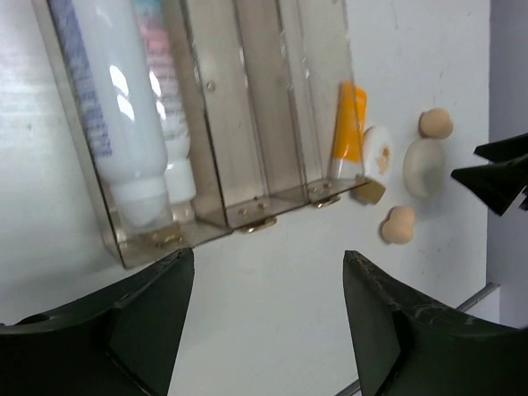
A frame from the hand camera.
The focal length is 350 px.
Input: Were the round pale puff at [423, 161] dragged directly away from the gripper, would it drift right or left in this view?
Output: right
Input: If I poke the white tube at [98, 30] on its left side, will it slide toward the centre of the photo?
Output: yes
Input: Is it wrong to say that the white tube sits right of the round pale puff from the camera's point of view?
Output: yes
Input: If a cord tied at the lens exactly reached the white tube, would it be too short for the round pale puff?
Output: yes
